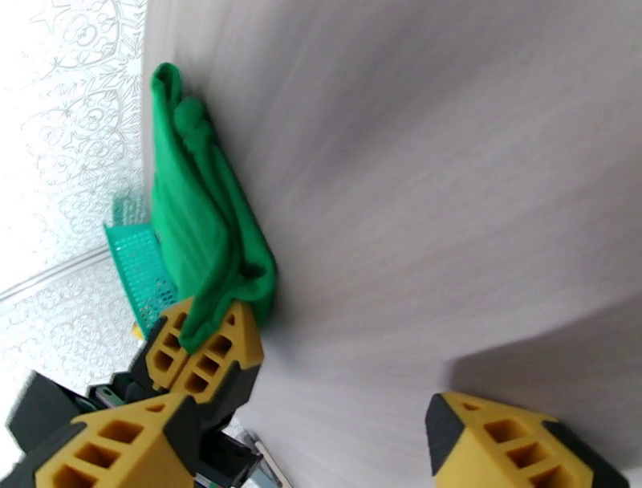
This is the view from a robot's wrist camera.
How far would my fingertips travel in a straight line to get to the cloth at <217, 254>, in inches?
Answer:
3.8 in
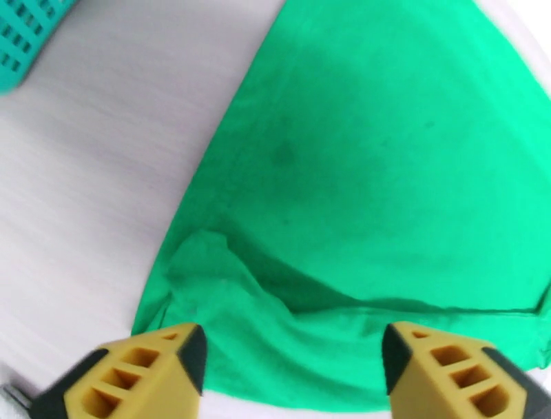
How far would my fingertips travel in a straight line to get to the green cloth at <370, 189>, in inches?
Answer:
3.5 in
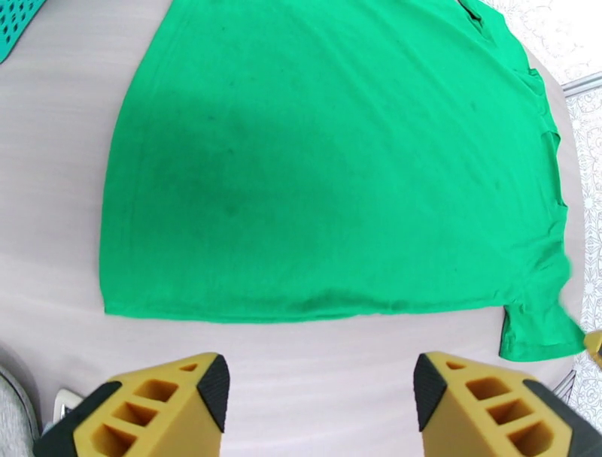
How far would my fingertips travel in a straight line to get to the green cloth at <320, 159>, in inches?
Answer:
6.3 in
